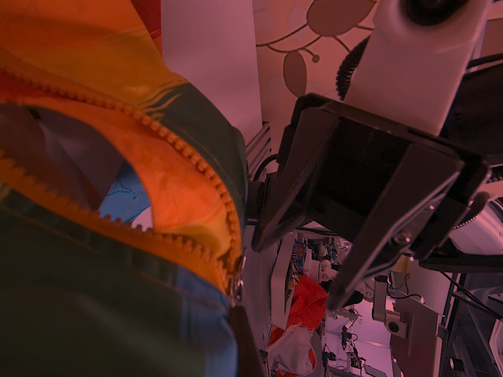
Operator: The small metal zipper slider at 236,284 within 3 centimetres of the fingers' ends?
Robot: Yes
